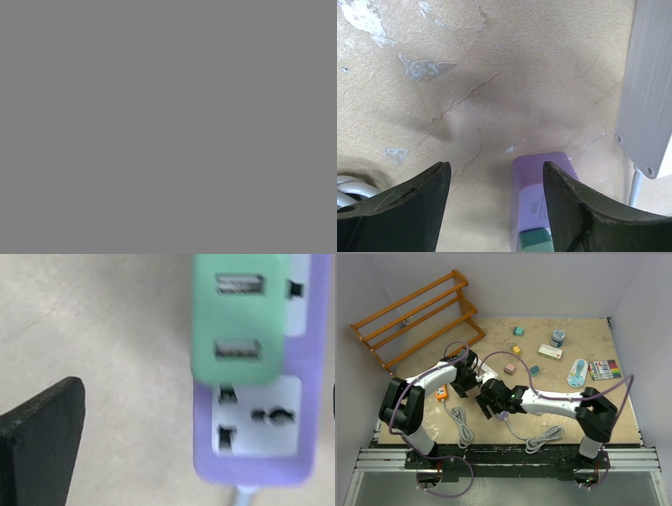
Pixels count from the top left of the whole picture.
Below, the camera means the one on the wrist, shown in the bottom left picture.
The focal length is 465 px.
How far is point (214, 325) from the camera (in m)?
0.130
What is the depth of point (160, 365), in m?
0.208
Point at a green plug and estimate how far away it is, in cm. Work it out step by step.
Position in the image: (240, 310)
Opposite edges: (192, 313), (285, 313)
Size in pixels = 285 − 192 = 93 px
Real size ≈ 2.6 cm
Distance from the camera = focal length × real size ÷ size in pixels = 465 × 2.6 ÷ 93 = 13.0 cm
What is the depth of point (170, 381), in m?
0.210
